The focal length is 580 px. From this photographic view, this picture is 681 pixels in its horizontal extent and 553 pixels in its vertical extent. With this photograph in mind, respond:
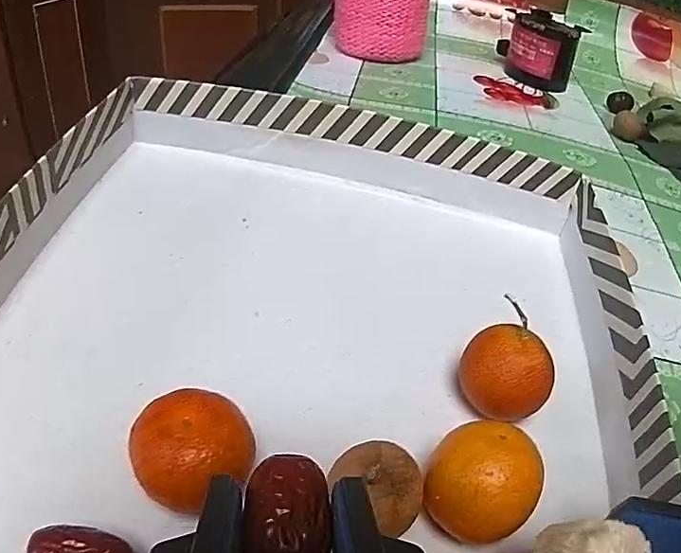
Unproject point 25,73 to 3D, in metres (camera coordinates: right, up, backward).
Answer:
(-0.724, 0.508, -1.182)

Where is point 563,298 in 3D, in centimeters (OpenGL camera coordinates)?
(9.7, -0.7, -24.3)

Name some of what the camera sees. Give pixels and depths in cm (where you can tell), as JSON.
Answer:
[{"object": "stemmed orange", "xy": [506, 371], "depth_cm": 17.2}, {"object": "white tray", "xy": [196, 270], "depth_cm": 21.8}, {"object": "brown wrinkled fruit", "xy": [378, 485]}, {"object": "red date", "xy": [286, 518], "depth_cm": 10.9}]

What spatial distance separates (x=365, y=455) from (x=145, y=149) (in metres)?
0.20

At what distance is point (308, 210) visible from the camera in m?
0.26

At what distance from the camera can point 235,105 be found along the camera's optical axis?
10.45 inches

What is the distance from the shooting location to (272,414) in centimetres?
17.5

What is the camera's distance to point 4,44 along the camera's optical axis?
110.3 cm

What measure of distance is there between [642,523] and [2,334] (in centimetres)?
20.3

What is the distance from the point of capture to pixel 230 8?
3.976ft

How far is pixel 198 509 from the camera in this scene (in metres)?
0.14

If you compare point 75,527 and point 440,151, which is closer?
point 75,527

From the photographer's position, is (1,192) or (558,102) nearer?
(558,102)

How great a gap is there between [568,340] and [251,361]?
0.13 m

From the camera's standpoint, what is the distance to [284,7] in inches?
47.22

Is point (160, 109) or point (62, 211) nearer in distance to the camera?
point (62, 211)

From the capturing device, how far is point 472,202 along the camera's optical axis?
0.904 ft

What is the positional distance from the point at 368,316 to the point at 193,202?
9.5cm
